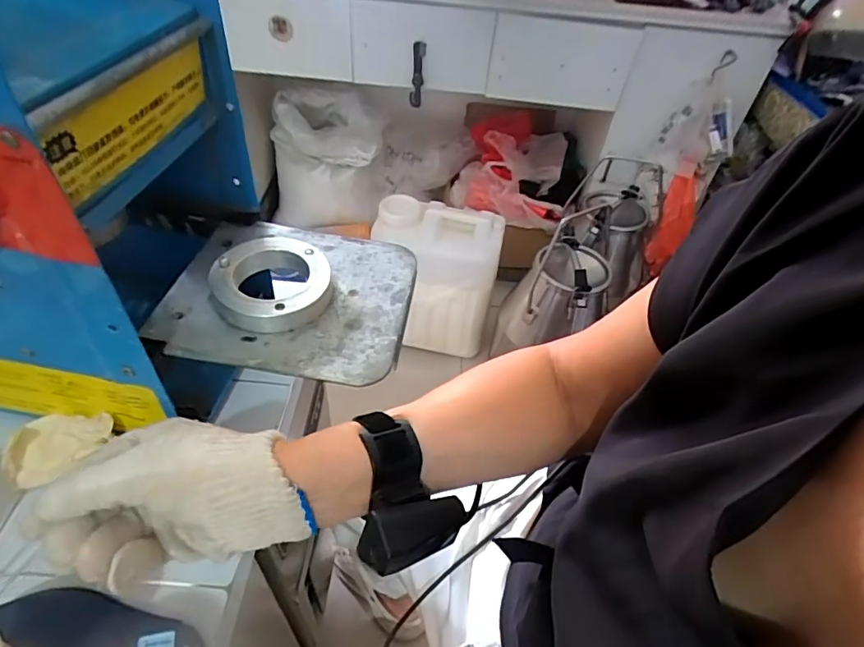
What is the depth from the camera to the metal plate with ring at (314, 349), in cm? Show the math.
Edges: (150, 313), (399, 355)
Actual size across the line of sight ≈ 21.8 cm
Apparent size = √((399 - 150)² + (355 - 313)²) = 253 px
Focal length ≈ 500 px
Distance from the camera = focal length · actual size / apparent size = 500 · 21.8 / 253 = 43.1 cm
